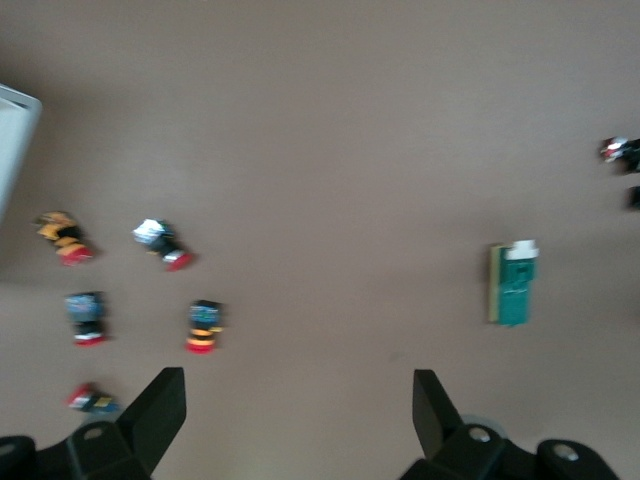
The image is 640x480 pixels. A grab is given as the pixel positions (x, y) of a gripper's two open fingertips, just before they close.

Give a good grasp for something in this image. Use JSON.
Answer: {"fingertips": [[189, 322], [226, 326]]}

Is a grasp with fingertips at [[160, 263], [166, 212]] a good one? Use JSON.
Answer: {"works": true}

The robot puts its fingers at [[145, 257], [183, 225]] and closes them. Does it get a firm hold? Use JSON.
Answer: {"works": true}

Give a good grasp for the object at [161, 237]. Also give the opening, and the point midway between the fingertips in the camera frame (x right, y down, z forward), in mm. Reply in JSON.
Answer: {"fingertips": [[152, 255], [179, 234]], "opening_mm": 52, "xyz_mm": [-233, 1, 575]}

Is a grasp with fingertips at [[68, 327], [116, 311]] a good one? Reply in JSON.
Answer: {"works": true}

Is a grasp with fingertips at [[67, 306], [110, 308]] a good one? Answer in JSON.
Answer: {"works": true}

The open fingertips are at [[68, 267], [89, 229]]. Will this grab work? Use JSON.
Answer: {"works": true}

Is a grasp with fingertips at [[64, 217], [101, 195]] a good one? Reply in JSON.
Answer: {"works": false, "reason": "finger_hits_object"}

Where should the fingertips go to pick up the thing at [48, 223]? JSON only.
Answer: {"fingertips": [[52, 212], [90, 261]]}

